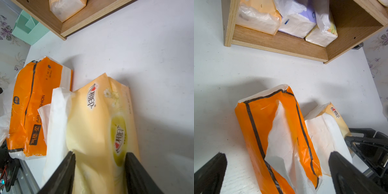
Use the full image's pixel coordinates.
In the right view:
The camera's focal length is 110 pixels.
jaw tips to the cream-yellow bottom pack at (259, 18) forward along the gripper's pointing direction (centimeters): 18.8
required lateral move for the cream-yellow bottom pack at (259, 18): left
